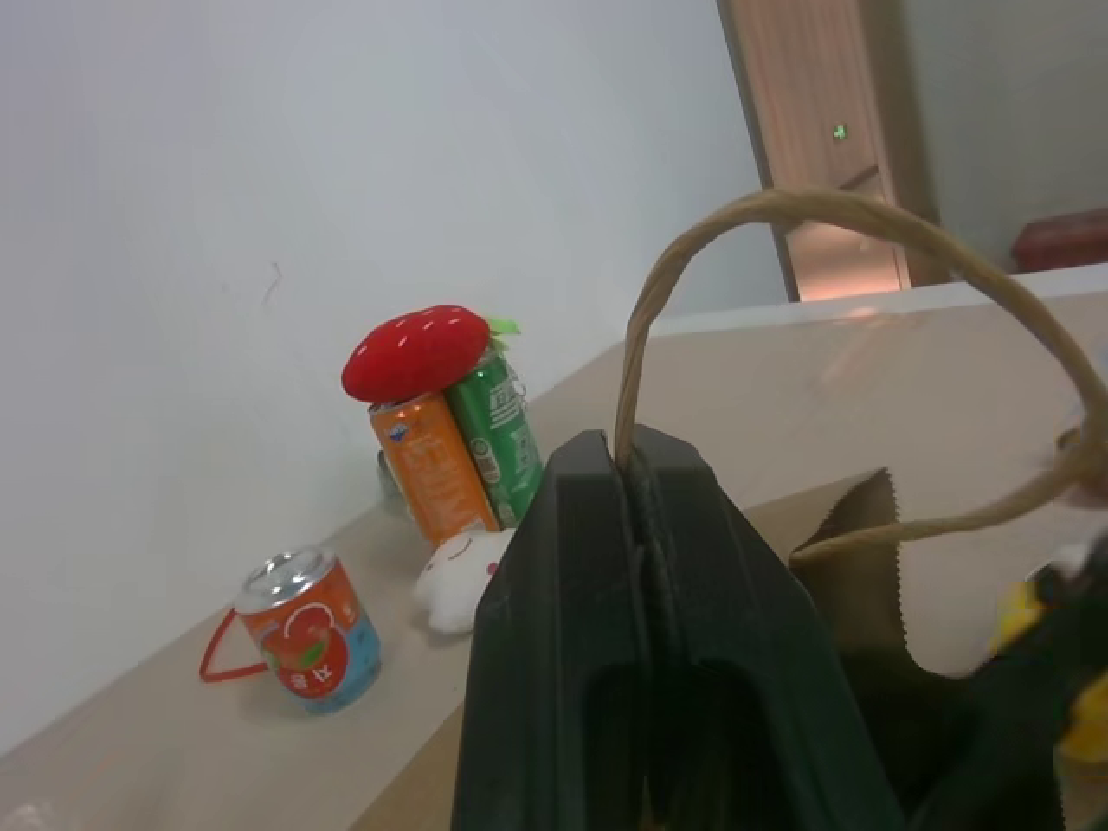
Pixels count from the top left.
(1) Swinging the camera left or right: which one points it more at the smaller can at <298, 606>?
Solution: left
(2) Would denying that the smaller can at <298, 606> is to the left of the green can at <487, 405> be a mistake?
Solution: yes
